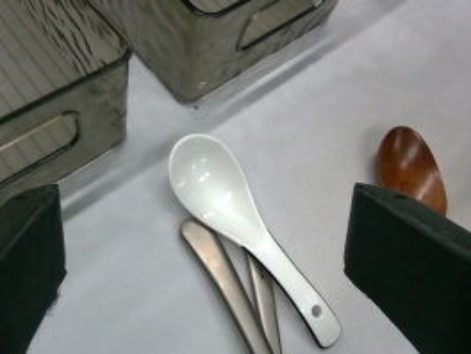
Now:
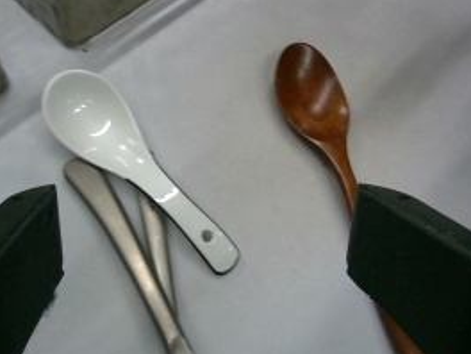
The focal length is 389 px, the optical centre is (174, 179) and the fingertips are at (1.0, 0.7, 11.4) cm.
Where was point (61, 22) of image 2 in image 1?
[183, 83]
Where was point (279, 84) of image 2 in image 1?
[381, 167]
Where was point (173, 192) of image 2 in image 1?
[286, 264]
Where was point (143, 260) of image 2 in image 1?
[257, 328]
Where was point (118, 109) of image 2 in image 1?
[235, 176]
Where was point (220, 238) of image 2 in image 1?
[327, 314]
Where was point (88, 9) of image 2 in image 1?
[210, 73]
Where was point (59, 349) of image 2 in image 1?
out of view
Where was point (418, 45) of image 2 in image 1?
out of view
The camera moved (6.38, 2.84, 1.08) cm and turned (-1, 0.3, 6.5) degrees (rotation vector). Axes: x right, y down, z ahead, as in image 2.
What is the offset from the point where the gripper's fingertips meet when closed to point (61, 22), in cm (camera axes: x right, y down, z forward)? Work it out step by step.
Match in image 1: (183, 83)
Lens distortion: small
Corrected for the turn = (183, 83) rotated by (1, -0.3, -6.5) degrees = (170, 75)
Parallax in x = 170 - 61 = 109 px
Pixels from centre = 170 - 174 = -4 px
Depth = (focal length * move right - pixels from centre * move ahead) / parallax = (389 * 6.38 - (-4) * 1.08) / 109 = (2481.82 - (-4.32)) / 109 = 2486.14 / 109 = 22.8 cm
Right of the camera = (x - centre x) * depth / focal length = (61 - 174) * 22.8 / 389 = -6.6 cm
Down from the camera = (y - centre y) * depth / focal length = (22 - 179) * 22.8 / 389 = -9.2 cm
From the fingertips = (right, down, depth) - fingertips = (-6.6, -9.2, 22.8) - (1.0, 0.7, 11.4) = (-7.6, -9.9, 11.4) cm
Is that point where the fingertips would close? no
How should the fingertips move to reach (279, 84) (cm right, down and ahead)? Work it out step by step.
Match in image 1: (381, 167)
Lens distortion: small
Corrected for the turn = (381, 167) rotated by (1, -0.3, -6.5) degrees = (376, 137)
Parallax in x = 376 - 279 = 97 px
Pixels from centre = 376 - 174 = 202 px
Depth = (focal length * move right - pixels from centre * move ahead) / parallax = (389 * 6.38 - 202 * 1.08) / 97 = (2481.82 - 218.16) / 97 = 2263.66 / 97 = 23.3 cm
Right of the camera = (x - centre x) * depth / focal length = (279 - 174) * 23.3 / 389 = 6.3 cm
Down from the camera = (y - centre y) * depth / focal length = (84 - 179) * 23.3 / 389 = -5.7 cm
From the fingertips = (right, down, depth) - fingertips = (6.3, -5.7, 23.3) - (1.0, 0.7, 11.4) = (5.3, -6.4, 11.9) cm
Is that point where the fingertips would close? no
